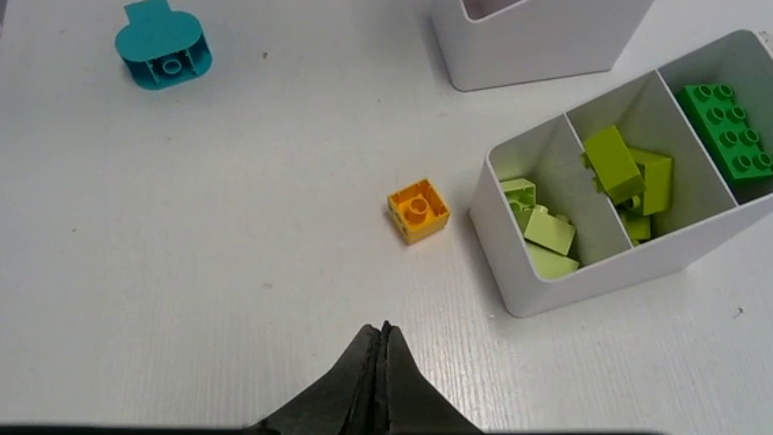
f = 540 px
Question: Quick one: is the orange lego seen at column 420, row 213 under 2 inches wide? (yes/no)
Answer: Yes

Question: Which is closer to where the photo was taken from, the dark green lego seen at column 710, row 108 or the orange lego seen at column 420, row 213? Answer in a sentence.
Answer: Comparing the dark green lego seen at column 710, row 108 with the orange lego seen at column 420, row 213, the nearer to the camera is the dark green lego.

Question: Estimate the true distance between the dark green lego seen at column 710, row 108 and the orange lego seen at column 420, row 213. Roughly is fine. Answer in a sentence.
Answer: The distance from the dark green lego seen at column 710, row 108 to the orange lego seen at column 420, row 213 is 7 inches.

